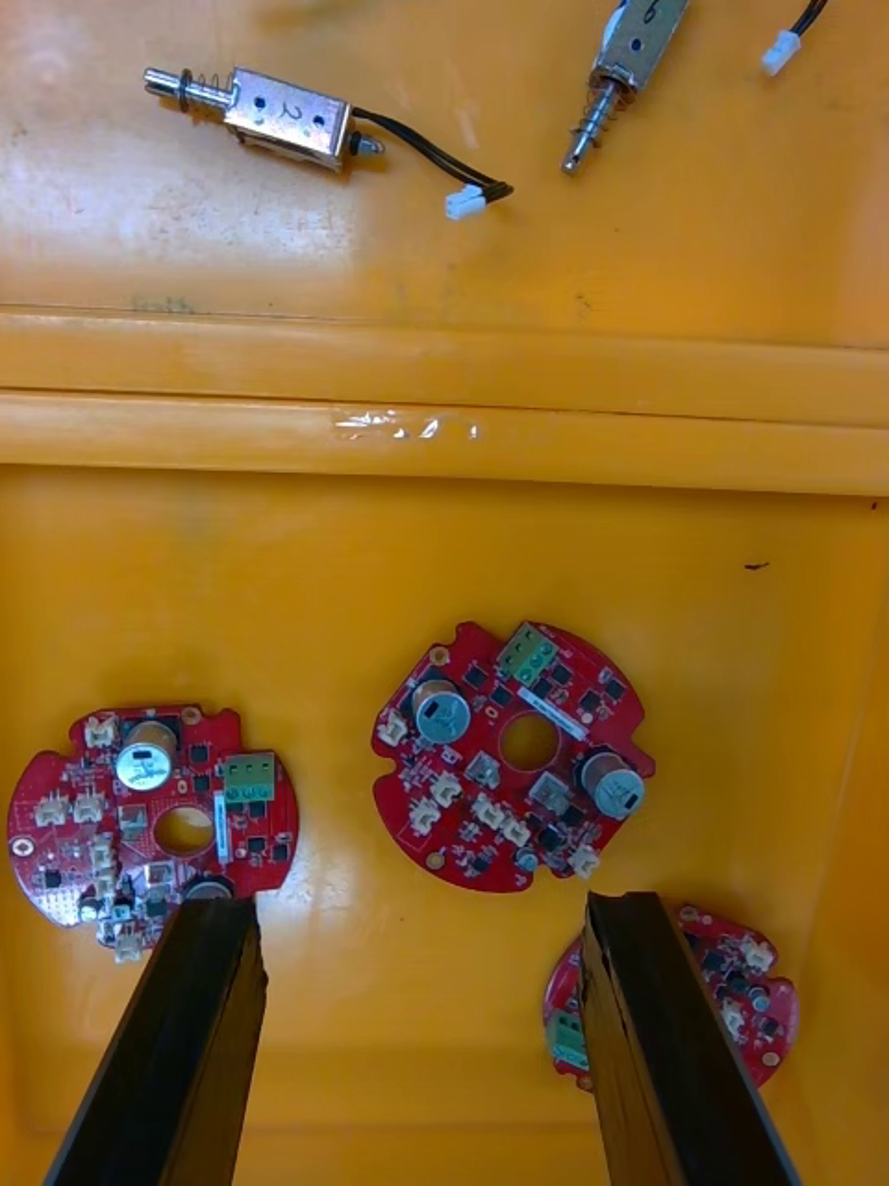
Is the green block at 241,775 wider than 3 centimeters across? Nope.
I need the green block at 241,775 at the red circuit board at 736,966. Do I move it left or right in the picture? Right.
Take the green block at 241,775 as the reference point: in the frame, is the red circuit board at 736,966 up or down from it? Down.
